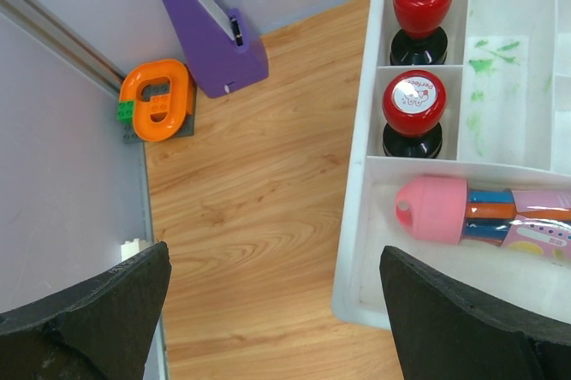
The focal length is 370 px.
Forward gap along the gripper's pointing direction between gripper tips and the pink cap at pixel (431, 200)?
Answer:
Approx. 6.4 cm.
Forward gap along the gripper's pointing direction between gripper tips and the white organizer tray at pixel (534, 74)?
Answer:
Approx. 15.1 cm.
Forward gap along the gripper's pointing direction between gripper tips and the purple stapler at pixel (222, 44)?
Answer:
Approx. 40.2 cm.
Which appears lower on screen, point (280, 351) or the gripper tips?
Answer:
Point (280, 351).
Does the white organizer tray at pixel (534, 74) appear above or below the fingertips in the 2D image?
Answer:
Above.
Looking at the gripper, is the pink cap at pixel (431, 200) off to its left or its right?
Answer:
Right.
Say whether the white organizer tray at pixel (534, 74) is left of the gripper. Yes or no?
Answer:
No.
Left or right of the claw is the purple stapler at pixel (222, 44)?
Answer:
Left.
